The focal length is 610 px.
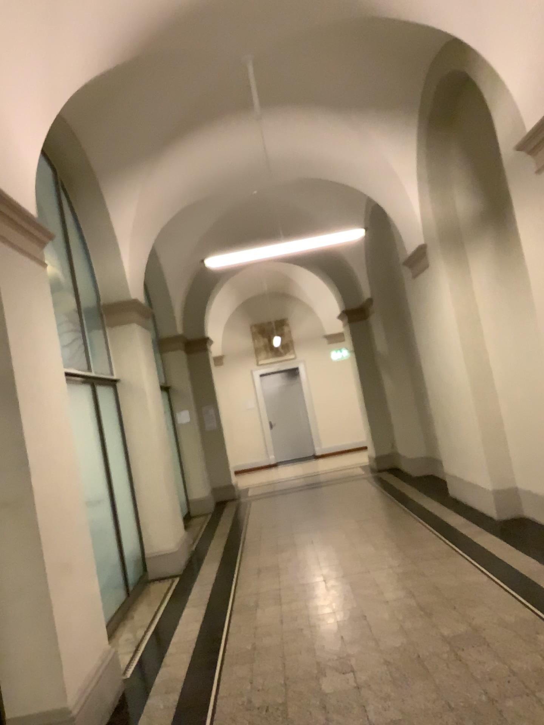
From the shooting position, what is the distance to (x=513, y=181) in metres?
4.48

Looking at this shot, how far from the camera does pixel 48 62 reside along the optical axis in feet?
12.5

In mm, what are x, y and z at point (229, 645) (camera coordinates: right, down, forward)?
(-282, 1997, 4168)

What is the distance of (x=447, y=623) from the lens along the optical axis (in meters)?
3.87

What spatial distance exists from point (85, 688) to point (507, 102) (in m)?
4.55

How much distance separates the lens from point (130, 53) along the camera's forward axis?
16.3 feet

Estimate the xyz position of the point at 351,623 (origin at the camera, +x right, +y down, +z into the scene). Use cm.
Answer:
(55, 184, 416)

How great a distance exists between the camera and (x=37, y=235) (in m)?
3.66

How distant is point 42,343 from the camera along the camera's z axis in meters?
3.45

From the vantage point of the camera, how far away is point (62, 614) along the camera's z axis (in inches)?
126

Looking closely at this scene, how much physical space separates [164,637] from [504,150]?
4.39 m

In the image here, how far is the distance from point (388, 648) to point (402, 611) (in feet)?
1.77

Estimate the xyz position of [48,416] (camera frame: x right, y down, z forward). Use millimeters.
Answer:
(-1261, 350, 3445)

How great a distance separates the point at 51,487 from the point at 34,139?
214 cm

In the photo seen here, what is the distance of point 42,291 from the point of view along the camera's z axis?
11.7ft

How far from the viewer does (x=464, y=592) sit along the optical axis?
14.2 ft
